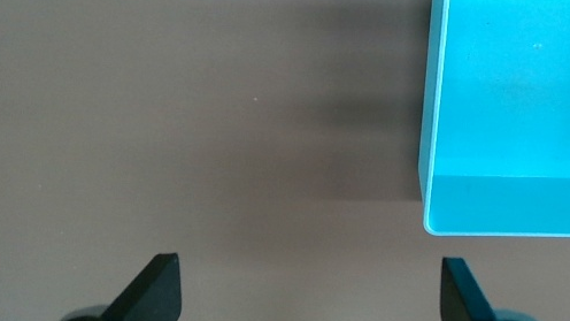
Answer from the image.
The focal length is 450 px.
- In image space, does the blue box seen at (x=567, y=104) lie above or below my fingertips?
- The blue box seen at (x=567, y=104) appears above the fingertips in the image.
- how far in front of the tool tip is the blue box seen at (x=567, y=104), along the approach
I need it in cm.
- 31.7 cm.
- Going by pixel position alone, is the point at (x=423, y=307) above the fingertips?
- No.
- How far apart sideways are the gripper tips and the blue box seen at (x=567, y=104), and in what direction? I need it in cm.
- About 25.5 cm to the right, I think.
